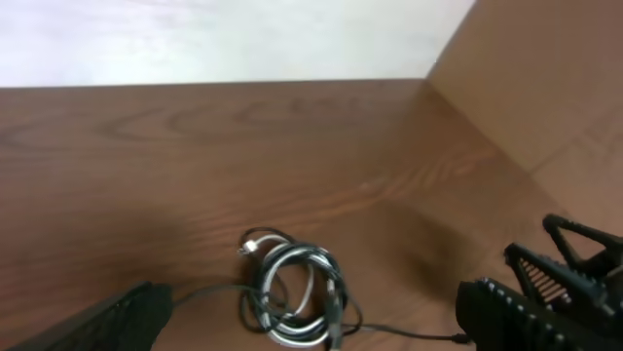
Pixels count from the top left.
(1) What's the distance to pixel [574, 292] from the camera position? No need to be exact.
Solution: 27 centimeters
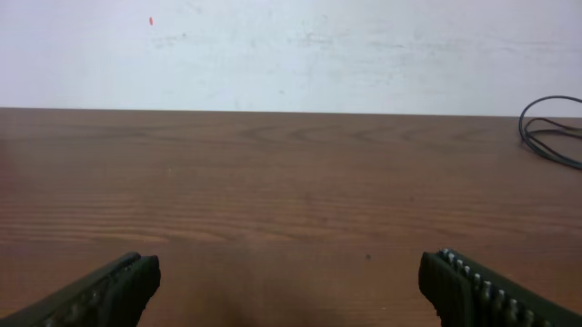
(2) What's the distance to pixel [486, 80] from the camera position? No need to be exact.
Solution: 60 centimeters
